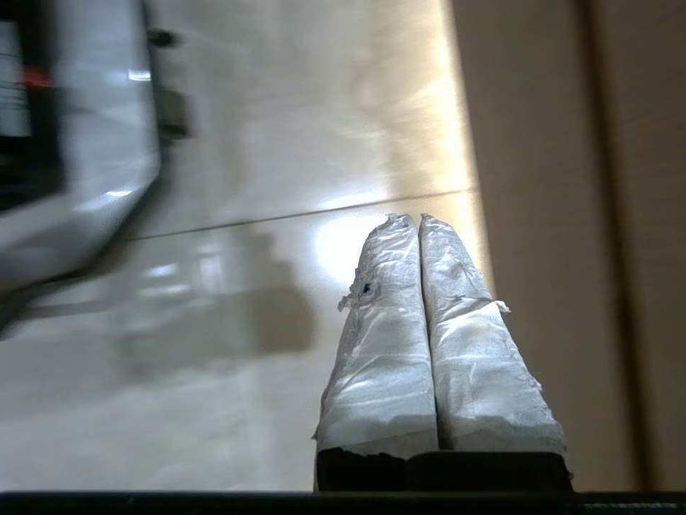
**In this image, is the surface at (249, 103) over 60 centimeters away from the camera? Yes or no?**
yes

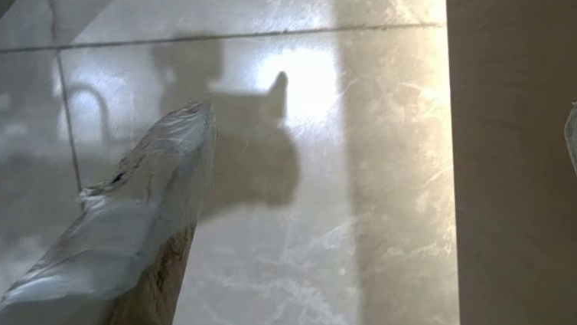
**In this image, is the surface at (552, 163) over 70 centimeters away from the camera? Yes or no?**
no

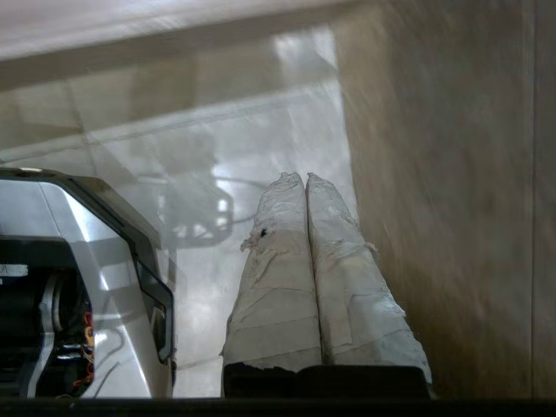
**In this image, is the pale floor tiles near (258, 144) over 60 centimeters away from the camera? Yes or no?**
yes

